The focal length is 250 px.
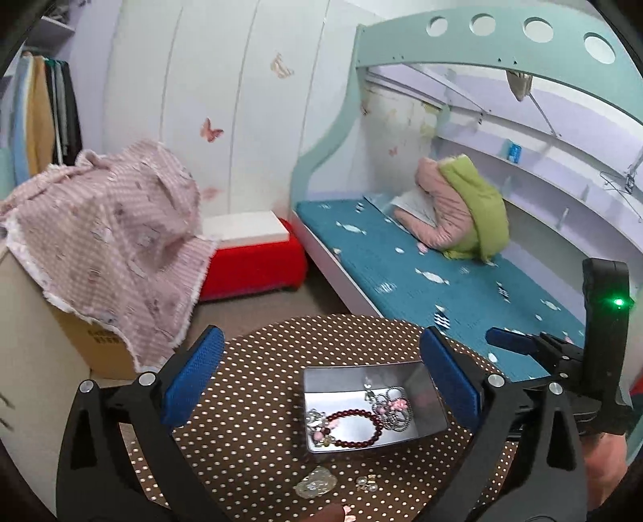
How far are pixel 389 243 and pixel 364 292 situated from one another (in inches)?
16.53

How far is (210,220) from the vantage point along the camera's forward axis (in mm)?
1271

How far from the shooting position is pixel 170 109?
0.89 meters

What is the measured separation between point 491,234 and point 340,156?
1.02 m

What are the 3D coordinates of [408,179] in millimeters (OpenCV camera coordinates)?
(696, -635, 1820)

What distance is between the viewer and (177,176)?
0.87 m

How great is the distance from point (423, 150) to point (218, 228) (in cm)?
161.1

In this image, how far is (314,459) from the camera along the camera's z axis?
7.17 inches

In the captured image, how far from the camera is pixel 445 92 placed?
4.699ft

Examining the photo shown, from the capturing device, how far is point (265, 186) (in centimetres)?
138.7

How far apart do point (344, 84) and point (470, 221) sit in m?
1.07

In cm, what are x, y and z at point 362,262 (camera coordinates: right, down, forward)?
(17.8, 1.5, 106.9)

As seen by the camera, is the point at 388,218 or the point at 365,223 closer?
the point at 365,223

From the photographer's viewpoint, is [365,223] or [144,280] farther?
[365,223]

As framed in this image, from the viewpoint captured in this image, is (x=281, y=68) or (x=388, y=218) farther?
(x=388, y=218)

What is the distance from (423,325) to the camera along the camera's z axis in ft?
2.58

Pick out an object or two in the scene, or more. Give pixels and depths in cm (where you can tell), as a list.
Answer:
- round brown dotted table (257, 386): 26.9 cm
- dark red bead bracelet (362, 428)
- silver tin (362, 372): 24.7 cm

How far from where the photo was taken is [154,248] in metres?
0.73
